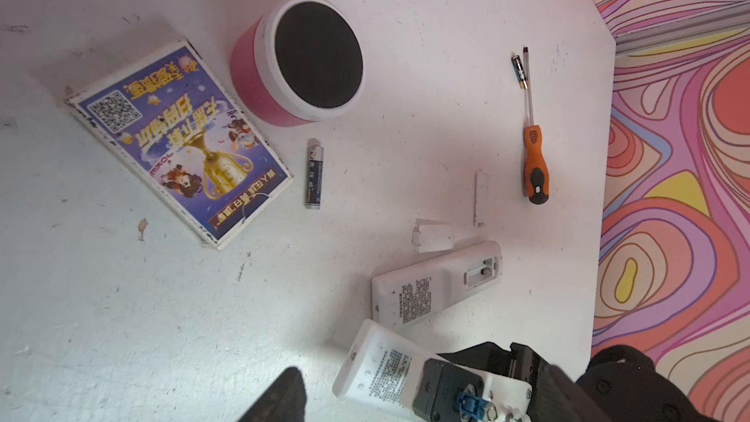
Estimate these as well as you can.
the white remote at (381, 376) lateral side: left
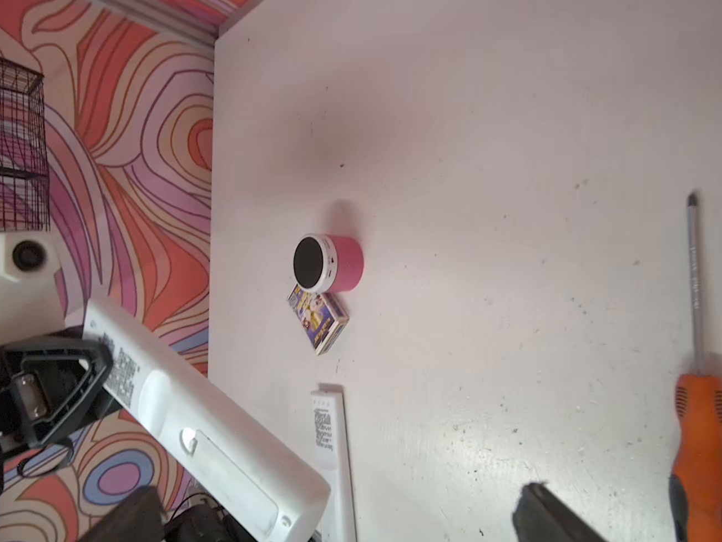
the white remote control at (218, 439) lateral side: left
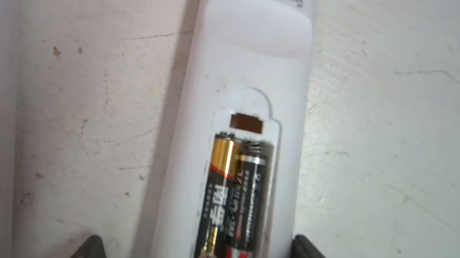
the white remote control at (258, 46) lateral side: right
